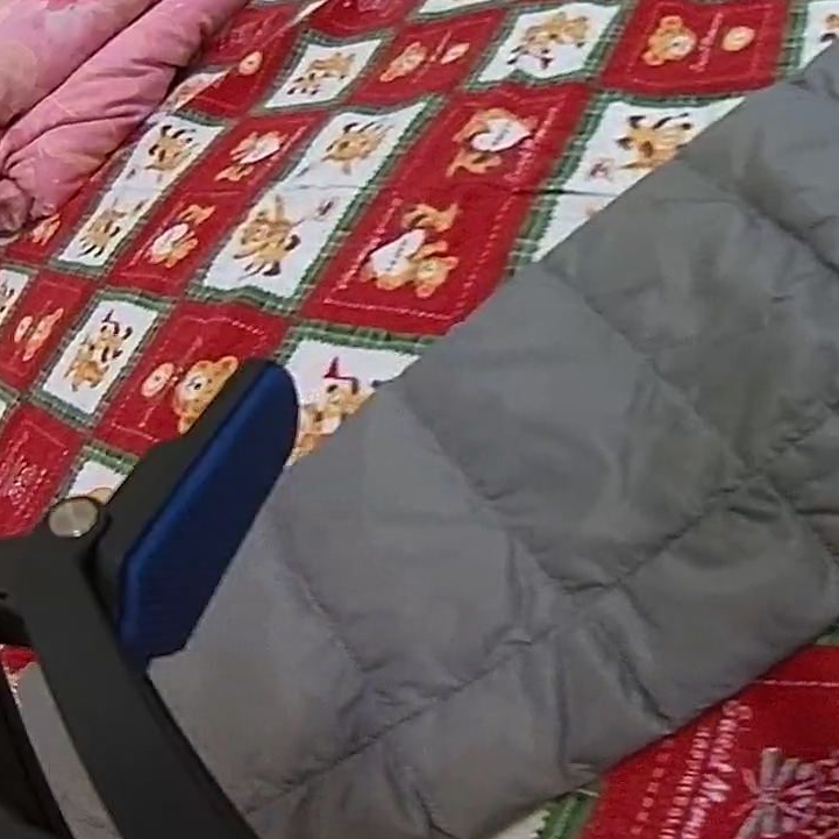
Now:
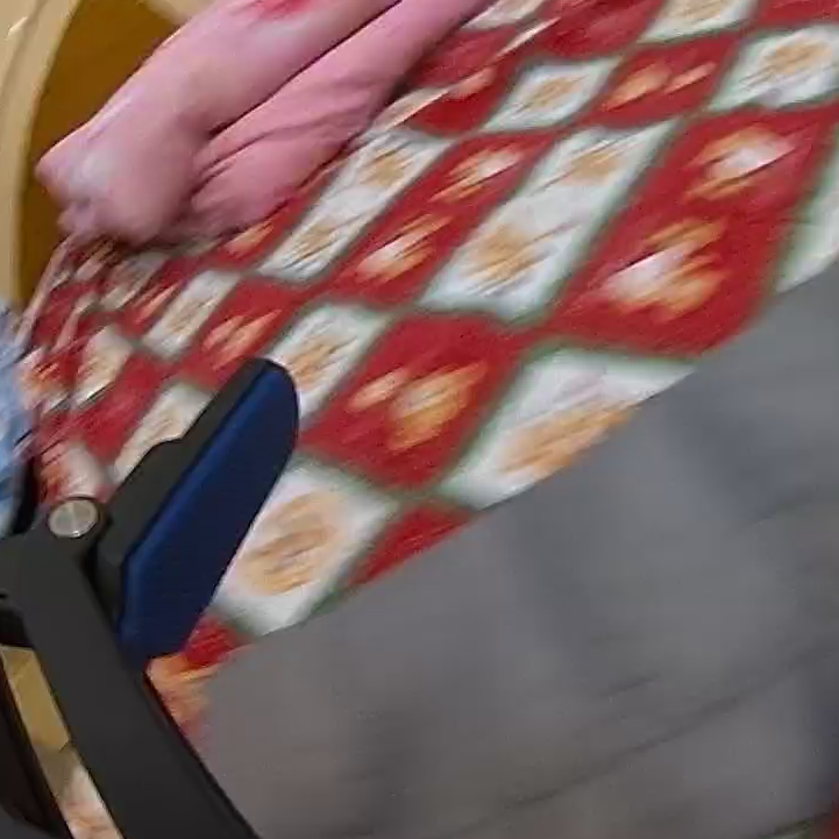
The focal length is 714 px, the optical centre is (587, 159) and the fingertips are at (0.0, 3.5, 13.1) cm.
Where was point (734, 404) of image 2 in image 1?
[463, 383]
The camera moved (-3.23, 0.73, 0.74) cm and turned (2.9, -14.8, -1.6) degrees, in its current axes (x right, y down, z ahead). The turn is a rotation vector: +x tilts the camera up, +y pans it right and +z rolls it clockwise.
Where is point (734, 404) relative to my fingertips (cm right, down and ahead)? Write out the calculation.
In image 1: (463, 383)
Lens distortion: too large to triangulate
Estimated depth ~ 22.3 cm
Right of the camera ~ 4.9 cm
Down from the camera ~ 8.1 cm
From the fingertips = (right, down, depth) - fingertips = (4.9, 8.1, 22.3) - (0.0, 3.5, 13.1) = (4.9, 4.6, 9.2) cm
Would the fingertips close on that exact spot? no
